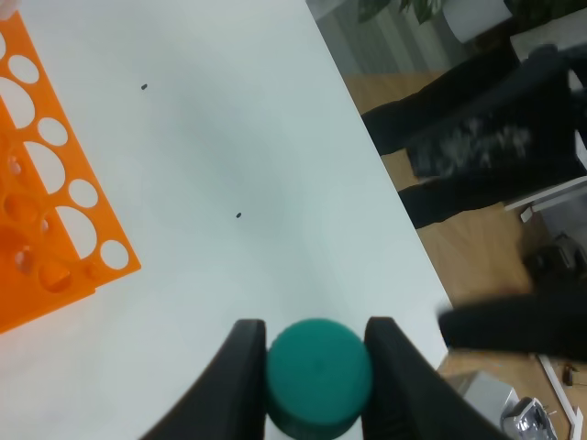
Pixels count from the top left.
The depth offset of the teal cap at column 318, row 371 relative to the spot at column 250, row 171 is -0.387 metres.
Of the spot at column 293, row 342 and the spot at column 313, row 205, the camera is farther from the spot at column 313, row 205.
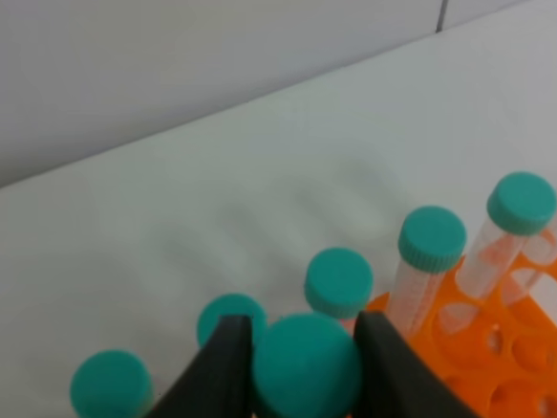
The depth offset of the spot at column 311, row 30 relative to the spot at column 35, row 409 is 0.116 metres.
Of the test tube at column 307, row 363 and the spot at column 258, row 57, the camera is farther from the spot at column 258, row 57.
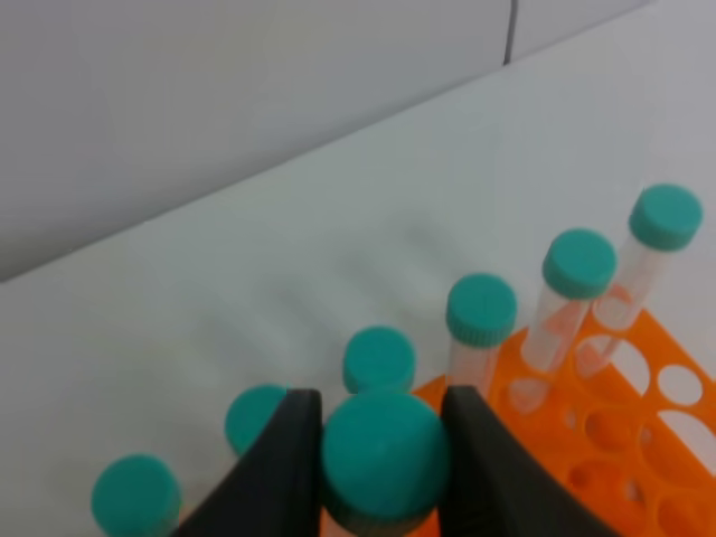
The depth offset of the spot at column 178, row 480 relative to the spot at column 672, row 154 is -0.103 metres.
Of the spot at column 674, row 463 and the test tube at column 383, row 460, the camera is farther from the spot at column 674, row 463.
